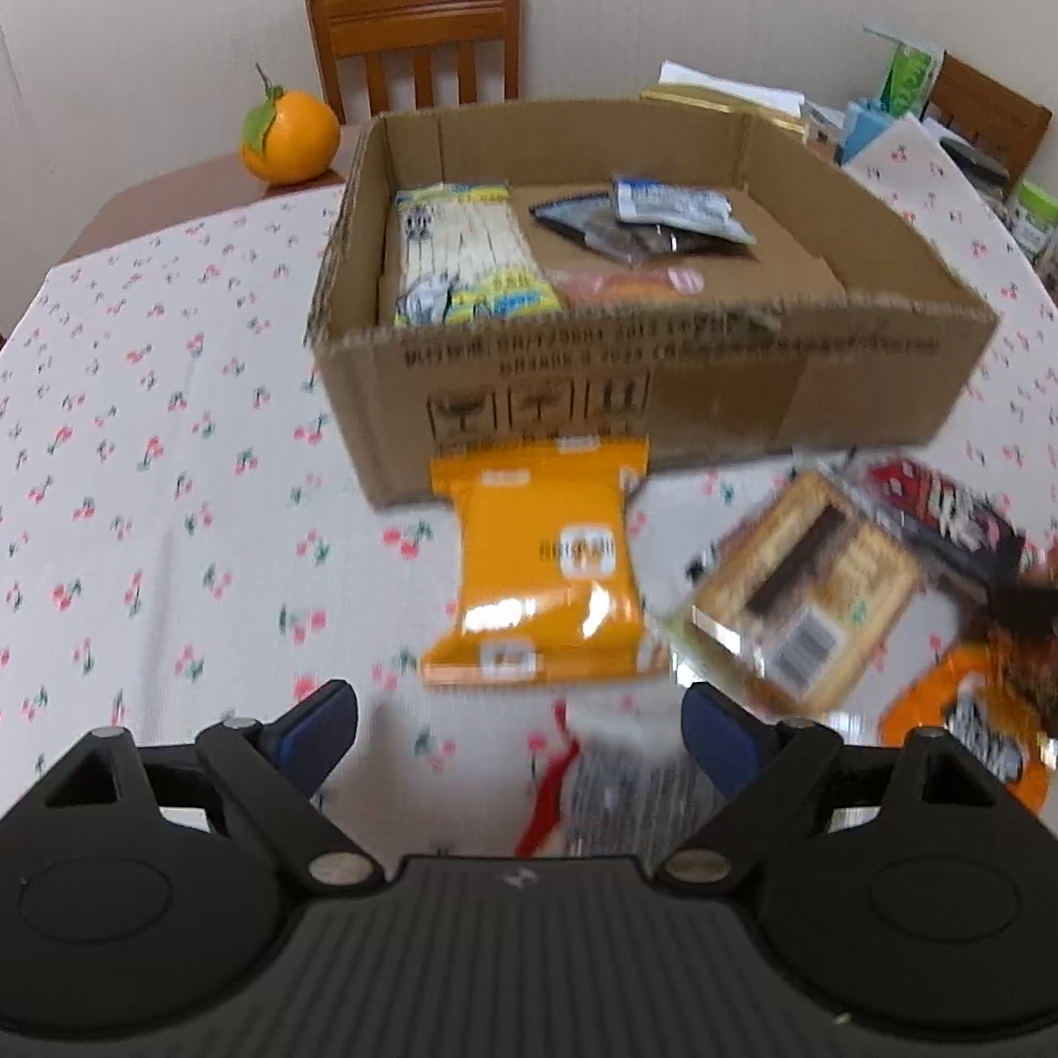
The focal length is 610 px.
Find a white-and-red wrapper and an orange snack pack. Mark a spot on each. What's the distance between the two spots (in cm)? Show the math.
White-and-red wrapper: at (592, 781), depth ≈ 16.5 cm
Orange snack pack: at (546, 570), depth ≈ 17.1 cm
Difference in the image plane ≈ 6.2 cm
Depth difference = 17.1 − 16.5 = 0.6 cm
Straight-line distance = √(difference in the image plane² + depth difference²) = √(6.2² + 0.6²) = 6.2 cm
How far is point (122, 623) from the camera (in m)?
0.19
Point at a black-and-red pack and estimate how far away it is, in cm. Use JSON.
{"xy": [942, 512], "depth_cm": 18.7}
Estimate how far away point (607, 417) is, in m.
0.19
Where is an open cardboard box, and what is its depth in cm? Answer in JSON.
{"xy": [656, 391], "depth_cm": 18.3}
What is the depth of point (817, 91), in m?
0.98
